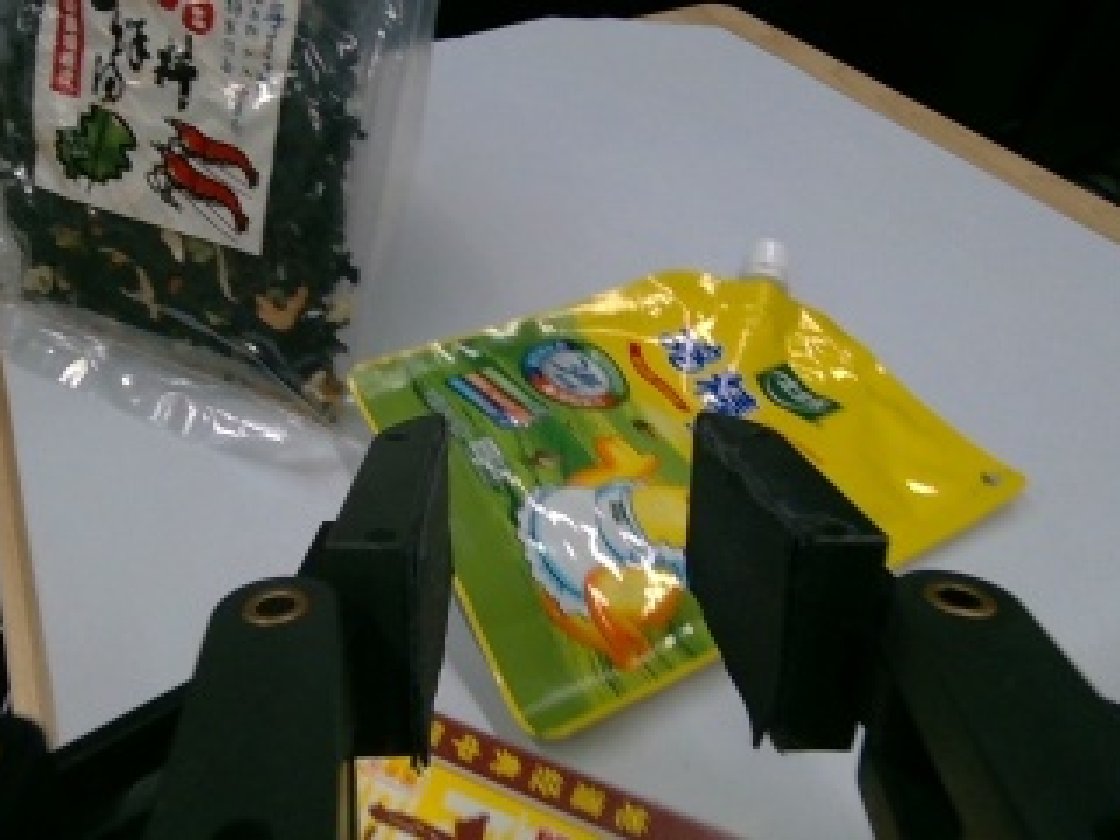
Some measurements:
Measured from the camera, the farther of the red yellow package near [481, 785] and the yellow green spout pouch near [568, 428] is the yellow green spout pouch.
